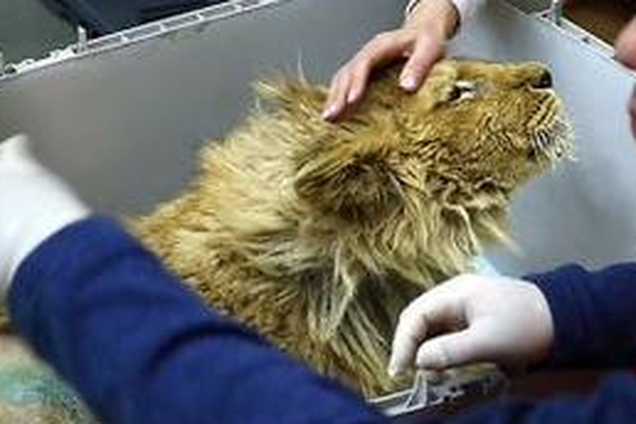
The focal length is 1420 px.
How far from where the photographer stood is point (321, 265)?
1.41 m

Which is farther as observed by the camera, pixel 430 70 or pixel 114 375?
pixel 430 70

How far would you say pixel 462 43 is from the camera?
182 cm

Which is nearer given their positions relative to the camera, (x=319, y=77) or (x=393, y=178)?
(x=393, y=178)

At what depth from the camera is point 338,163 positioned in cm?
137

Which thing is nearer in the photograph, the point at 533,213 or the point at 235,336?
the point at 235,336

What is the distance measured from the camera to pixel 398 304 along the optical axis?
1449 mm

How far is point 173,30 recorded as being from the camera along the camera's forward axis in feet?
5.45

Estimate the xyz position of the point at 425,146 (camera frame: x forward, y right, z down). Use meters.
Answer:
(1.42, 0.11, -0.07)

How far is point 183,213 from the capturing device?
1.50 metres

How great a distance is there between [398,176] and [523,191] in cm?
46

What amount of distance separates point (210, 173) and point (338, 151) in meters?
0.20

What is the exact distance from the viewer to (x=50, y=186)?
101 centimetres

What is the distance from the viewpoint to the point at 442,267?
1.42 m

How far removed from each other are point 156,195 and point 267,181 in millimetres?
387

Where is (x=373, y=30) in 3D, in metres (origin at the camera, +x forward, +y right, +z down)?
(1.82, 0.07, -0.23)

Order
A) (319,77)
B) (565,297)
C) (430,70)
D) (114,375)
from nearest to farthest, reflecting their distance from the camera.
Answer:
(114,375) → (565,297) → (430,70) → (319,77)

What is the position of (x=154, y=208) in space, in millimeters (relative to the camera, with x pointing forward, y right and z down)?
(1795, -202, -6)

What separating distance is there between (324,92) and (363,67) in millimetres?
55

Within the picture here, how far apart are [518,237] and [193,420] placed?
1.06 m

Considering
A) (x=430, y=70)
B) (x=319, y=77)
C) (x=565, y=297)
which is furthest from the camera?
(x=319, y=77)

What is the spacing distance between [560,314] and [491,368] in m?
0.08

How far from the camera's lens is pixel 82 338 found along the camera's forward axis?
0.89 m
